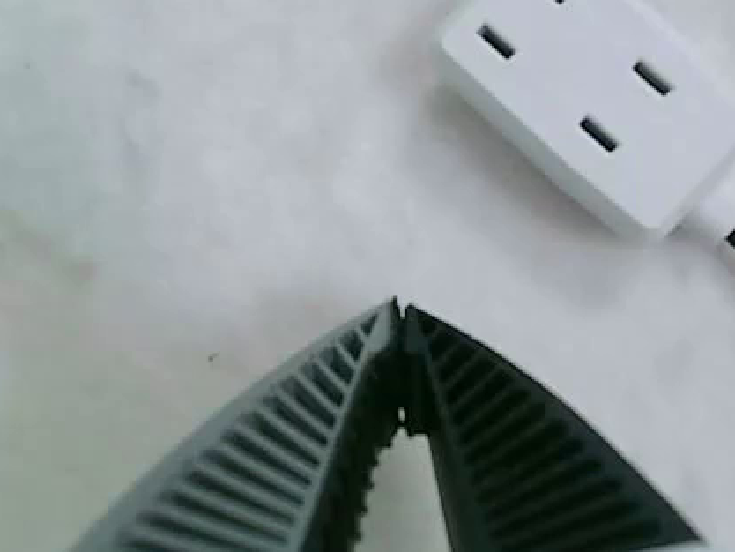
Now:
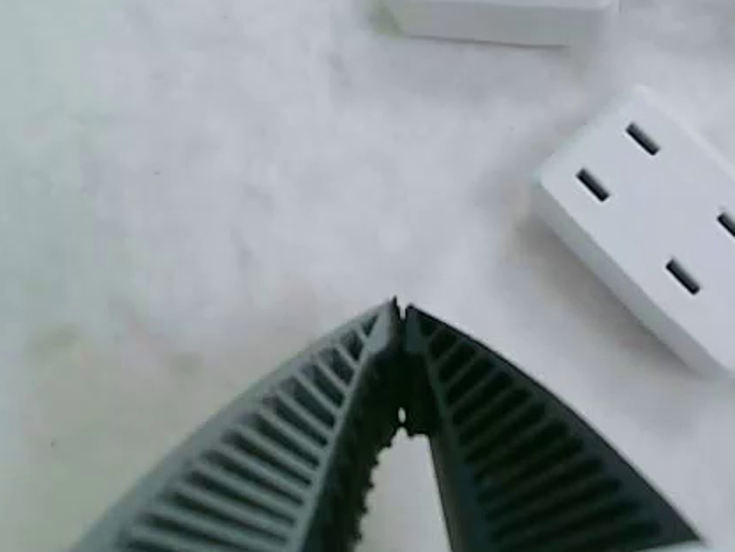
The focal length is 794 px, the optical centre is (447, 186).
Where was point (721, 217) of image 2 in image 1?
[637, 66]
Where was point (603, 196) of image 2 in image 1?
[509, 54]
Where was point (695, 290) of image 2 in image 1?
[612, 147]
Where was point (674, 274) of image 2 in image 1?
[588, 132]
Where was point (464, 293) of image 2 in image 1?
[373, 174]
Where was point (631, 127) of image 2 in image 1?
out of view
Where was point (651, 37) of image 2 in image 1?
out of view
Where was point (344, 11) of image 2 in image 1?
out of view
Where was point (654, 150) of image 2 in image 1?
out of view
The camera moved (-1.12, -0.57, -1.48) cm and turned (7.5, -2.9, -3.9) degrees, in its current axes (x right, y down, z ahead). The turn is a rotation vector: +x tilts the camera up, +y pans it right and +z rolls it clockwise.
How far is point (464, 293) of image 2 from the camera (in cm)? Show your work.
Match in image 1: (373, 174)
Lens distortion: small
With the camera's turn undone = (373, 174) rotated by (-7.5, 2.9, 3.9) degrees = (411, 274)
Shift in x = 411 − 464 = -53 px
Pixels from centre = 411 − 447 = -36 px
Depth = (focal length × move right − pixels from centre × move ahead) ÷ shift = (794 × (-1.12) − (-36) × (-1.48)) ÷ (-53) = (-889.28 − 53.28) ÷ (-53) = -942.56 ÷ (-53) = 17.8 cm
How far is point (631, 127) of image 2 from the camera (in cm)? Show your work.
Match in image 1: out of view, so can't triangulate
Depth ≈ 16.9 cm
